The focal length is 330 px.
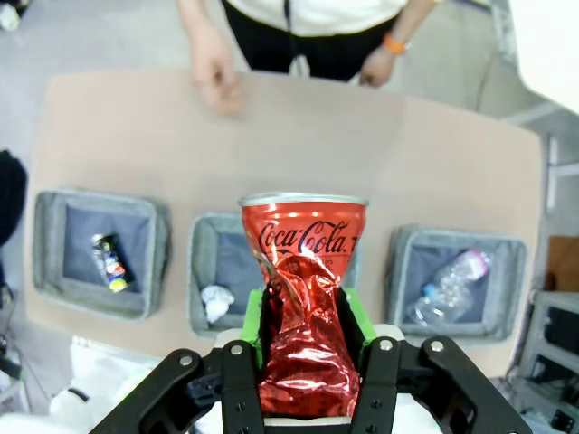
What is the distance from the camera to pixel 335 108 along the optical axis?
0.61 metres

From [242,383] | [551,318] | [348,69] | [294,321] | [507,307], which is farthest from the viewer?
[551,318]

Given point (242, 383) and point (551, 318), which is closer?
point (242, 383)

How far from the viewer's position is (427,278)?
0.62 m

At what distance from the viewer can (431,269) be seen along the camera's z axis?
2.028ft

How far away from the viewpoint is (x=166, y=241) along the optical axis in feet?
1.95

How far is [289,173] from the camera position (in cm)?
61.7

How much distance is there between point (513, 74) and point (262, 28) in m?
1.76

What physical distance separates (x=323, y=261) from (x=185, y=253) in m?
0.53

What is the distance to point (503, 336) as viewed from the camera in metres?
0.57

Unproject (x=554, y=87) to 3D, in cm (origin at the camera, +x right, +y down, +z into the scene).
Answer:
(72.8, -37.5, 63.2)

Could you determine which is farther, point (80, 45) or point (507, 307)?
point (80, 45)

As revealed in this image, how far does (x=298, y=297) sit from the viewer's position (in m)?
0.12

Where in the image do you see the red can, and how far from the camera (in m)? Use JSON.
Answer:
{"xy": [303, 272], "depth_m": 0.127}

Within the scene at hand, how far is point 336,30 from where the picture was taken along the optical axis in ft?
1.72

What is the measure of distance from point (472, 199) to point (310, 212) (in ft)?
2.06

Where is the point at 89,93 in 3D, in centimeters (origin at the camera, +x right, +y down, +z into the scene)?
(-44.3, -29.2, 60.6)

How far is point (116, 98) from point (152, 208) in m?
0.28
